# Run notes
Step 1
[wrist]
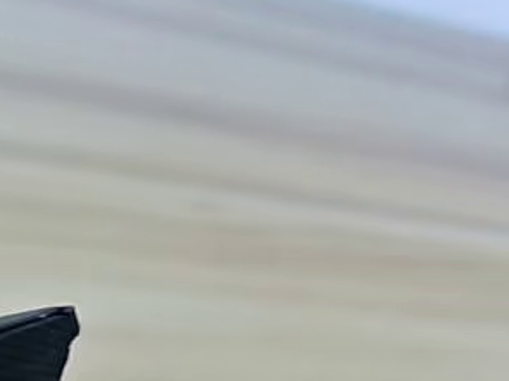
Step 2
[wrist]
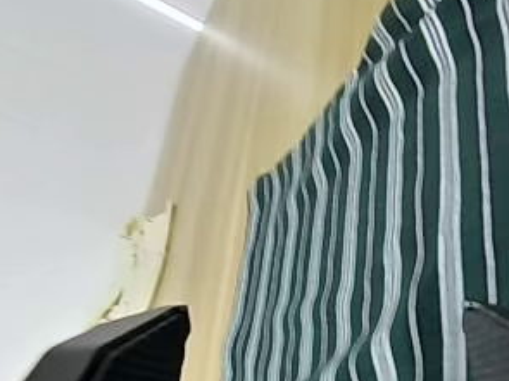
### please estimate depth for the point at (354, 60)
Around 13.4 in.

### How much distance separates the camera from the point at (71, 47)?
I'd say 35.3 in.

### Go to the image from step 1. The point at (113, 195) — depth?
It's 8.2 in away.

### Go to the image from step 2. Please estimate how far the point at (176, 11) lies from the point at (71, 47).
About 8.5 in apart.

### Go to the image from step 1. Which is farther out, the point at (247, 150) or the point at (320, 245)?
Probably the point at (247, 150).

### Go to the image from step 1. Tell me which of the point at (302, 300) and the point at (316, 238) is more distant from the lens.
The point at (316, 238), by depth.

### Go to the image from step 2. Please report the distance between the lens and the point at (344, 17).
About 15.0 in from the camera.

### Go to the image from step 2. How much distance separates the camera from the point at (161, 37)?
38.8 in, roughly.

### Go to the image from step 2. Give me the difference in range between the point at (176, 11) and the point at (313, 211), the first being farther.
About 27.9 in further away.

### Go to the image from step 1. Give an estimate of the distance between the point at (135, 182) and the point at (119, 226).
About 1.2 in, straight-line.

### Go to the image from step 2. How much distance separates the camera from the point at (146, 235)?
28.5 in.

